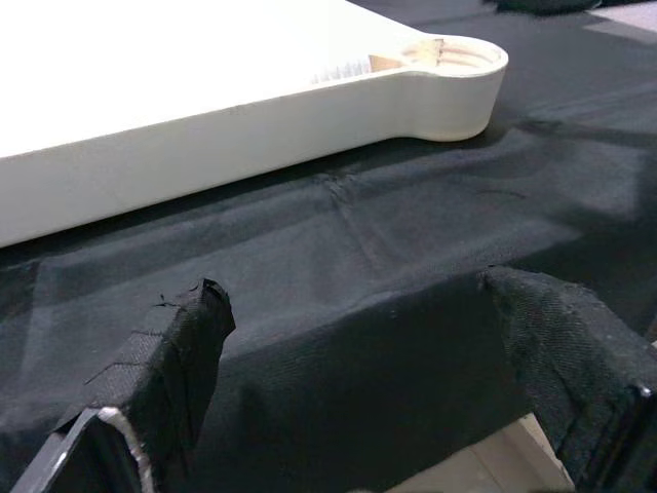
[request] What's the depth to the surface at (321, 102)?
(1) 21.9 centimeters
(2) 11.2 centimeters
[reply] (1) 21.9 centimeters
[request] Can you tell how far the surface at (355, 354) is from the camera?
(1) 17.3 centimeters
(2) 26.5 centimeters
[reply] (1) 17.3 centimeters
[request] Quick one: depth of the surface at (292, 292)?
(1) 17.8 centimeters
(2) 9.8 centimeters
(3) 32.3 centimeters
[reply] (1) 17.8 centimeters
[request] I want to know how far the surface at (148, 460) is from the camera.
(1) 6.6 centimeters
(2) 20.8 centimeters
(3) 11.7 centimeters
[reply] (1) 6.6 centimeters
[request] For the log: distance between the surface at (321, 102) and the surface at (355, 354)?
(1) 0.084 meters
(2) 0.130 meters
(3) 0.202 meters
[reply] (2) 0.130 meters
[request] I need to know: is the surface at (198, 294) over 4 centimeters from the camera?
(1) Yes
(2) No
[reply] (1) Yes
